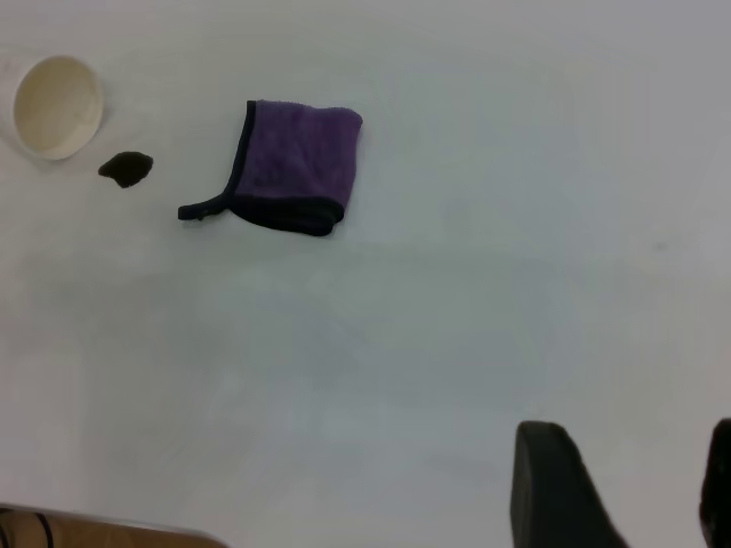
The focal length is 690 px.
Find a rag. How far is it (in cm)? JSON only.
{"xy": [295, 167], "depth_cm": 58.2}
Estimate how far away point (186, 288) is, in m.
0.538
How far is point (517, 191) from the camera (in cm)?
58.2
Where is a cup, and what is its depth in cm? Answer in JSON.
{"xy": [57, 106], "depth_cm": 61.7}
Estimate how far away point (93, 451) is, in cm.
47.5
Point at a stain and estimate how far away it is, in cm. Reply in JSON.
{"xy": [126, 170], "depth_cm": 59.8}
